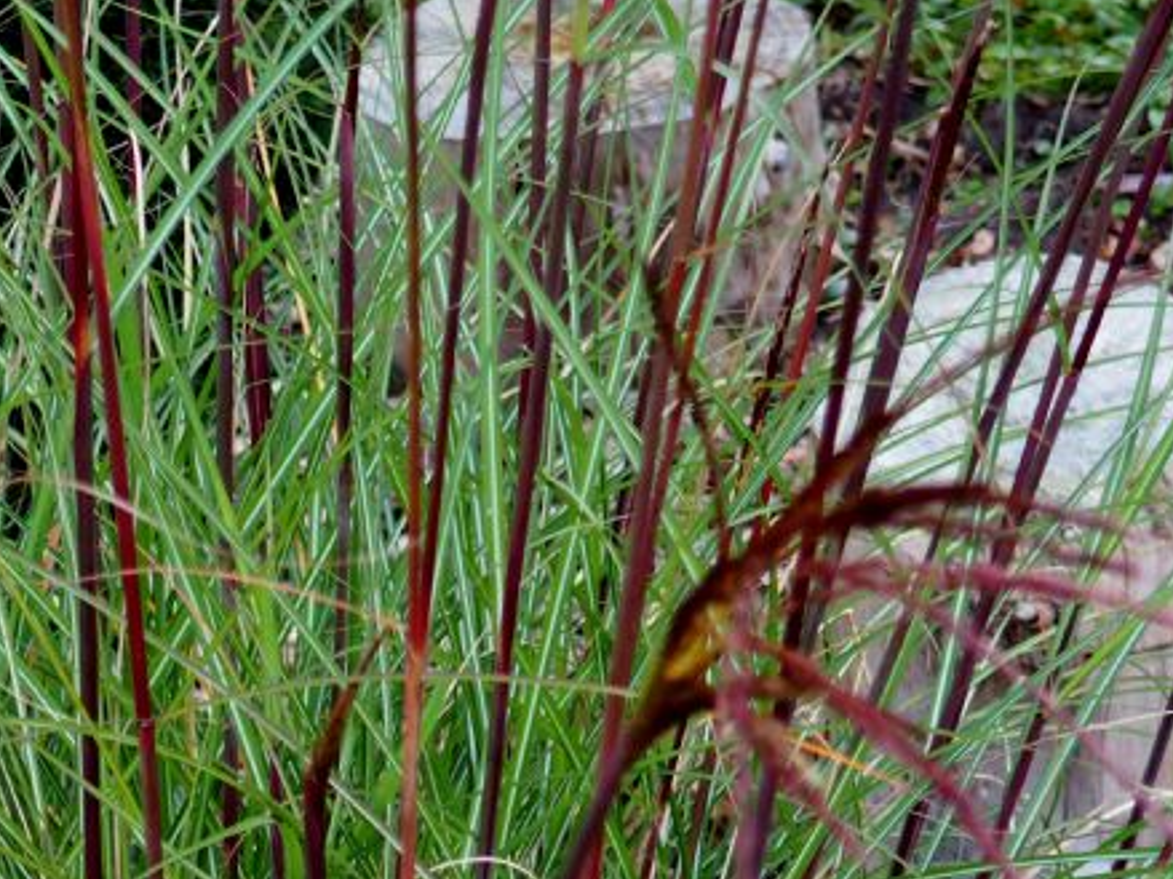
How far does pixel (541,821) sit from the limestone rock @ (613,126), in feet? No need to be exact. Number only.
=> 3
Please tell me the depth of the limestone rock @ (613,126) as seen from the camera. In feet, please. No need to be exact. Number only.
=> 9
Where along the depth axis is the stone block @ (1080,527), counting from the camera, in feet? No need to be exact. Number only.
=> 8
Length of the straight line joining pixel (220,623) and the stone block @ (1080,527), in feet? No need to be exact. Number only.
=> 2
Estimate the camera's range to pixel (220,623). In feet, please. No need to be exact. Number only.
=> 7
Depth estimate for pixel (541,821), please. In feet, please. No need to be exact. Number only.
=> 7
